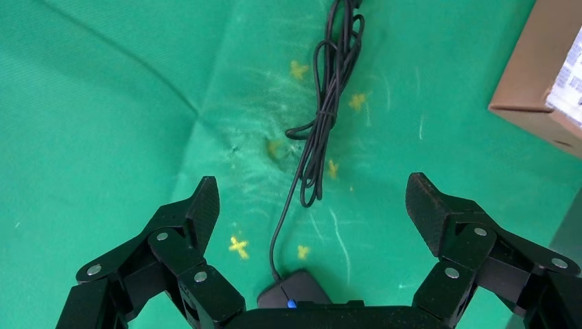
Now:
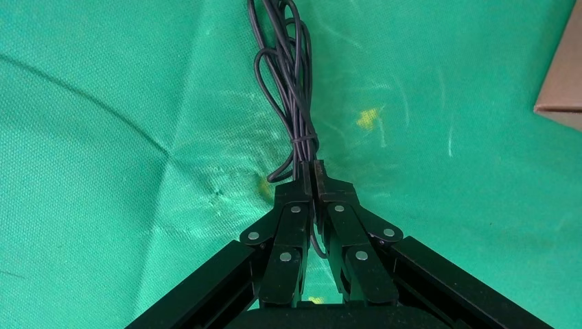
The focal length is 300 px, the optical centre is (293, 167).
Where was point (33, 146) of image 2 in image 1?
[94, 96]
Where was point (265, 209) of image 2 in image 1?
[271, 166]
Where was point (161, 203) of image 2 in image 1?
[188, 154]
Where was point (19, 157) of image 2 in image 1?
[81, 105]
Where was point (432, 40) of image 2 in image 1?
[412, 43]
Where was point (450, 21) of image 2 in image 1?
[428, 29]
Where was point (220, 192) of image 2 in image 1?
[236, 148]
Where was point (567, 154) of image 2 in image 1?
[513, 147]
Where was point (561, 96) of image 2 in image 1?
[508, 98]
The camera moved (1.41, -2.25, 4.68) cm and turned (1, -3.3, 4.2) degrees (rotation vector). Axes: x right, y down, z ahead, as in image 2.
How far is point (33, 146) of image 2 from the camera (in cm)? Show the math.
Match in image 1: (94, 96)
Lens distortion: small
Corrected for the turn = (94, 96) rotated by (-1, 3.3, -4.2) degrees = (114, 117)
Parallax in x = 114 - 33 = 81 px
Pixels from centre = 114 - 293 = -179 px
Depth = (focal length × move right - pixels from centre × move ahead) / parallax = (300 × 1.41 - (-179) × 4.68) / 81 = (423 - (-837.72)) / 81 = 1260.72 / 81 = 15.6 cm
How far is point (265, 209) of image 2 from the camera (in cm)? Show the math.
Match in image 1: (271, 166)
Lens distortion: small
Corrected for the turn = (271, 166) rotated by (-1, 3.3, -4.2) degrees = (288, 172)
Parallax in y = 172 - 209 = -37 px
Pixels from centre = 172 - 167 = 5 px
Depth = (focal length × move down - pixels from centre × move ahead) / parallax = (300 × (-2.25) - 5 × 4.68) / (-37) = (-675 - 23.4) / (-37) = -698.4 / (-37) = 18.9 cm
